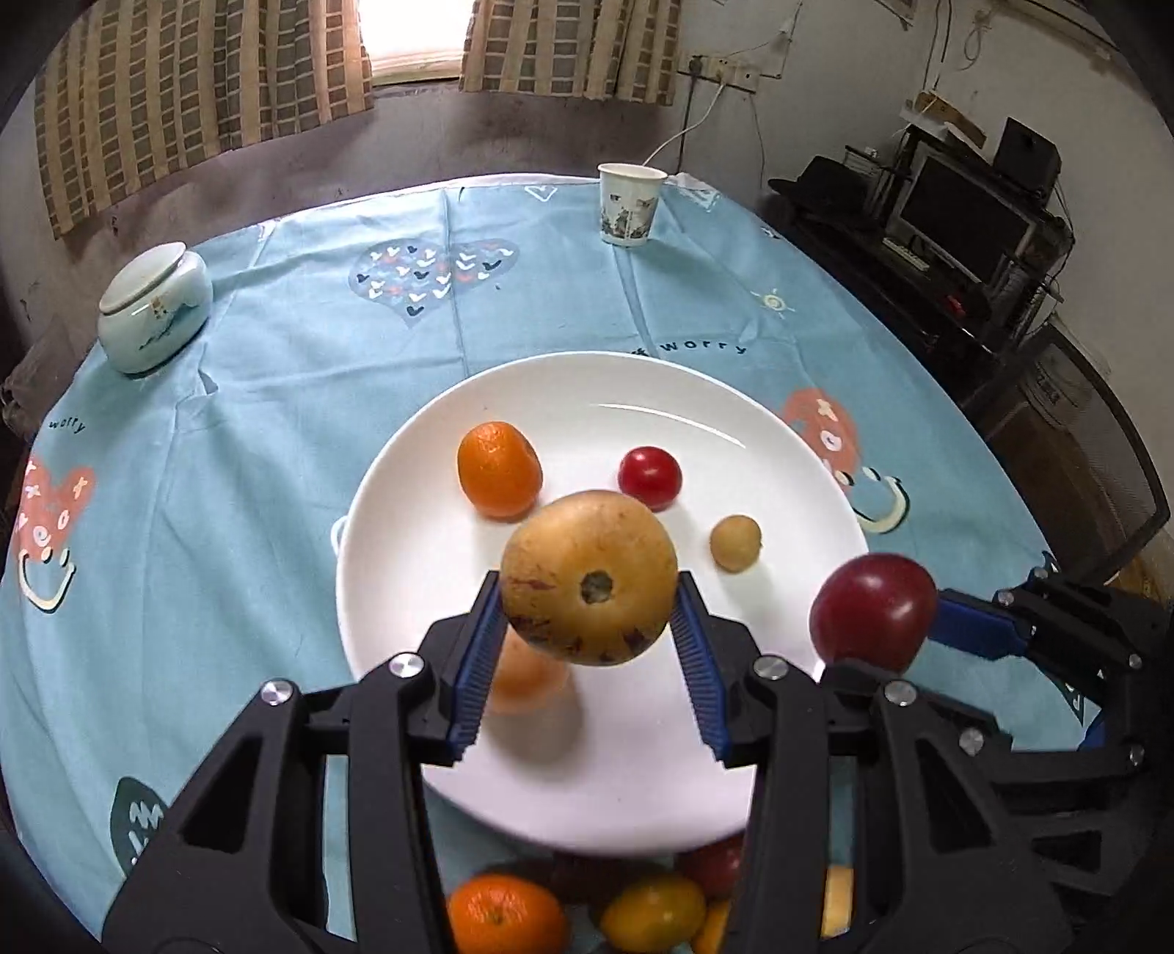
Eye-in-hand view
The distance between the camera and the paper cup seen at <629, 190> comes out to 39.1 cm.
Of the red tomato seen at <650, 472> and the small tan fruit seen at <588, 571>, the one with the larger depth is the red tomato.
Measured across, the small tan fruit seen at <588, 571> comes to 4.3 cm.
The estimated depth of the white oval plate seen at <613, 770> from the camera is 15.6 cm.
